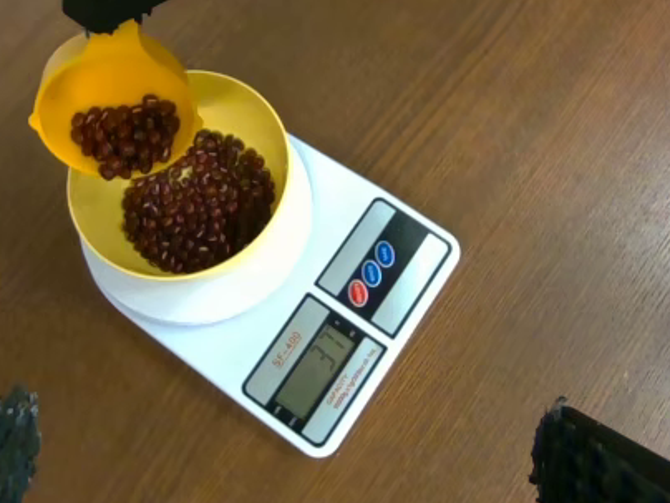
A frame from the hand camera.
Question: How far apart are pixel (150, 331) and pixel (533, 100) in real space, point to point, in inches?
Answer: Best guess: 11.6 inches.

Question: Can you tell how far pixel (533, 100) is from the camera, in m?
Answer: 0.377 meters from the camera.

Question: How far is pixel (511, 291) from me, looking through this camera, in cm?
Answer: Looks like 33.7 centimeters.

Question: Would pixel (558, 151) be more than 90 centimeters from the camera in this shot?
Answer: no

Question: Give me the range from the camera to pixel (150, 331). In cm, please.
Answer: Depth: 31.4 centimeters.

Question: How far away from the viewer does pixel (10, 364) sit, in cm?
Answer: It's about 33.0 centimeters away.

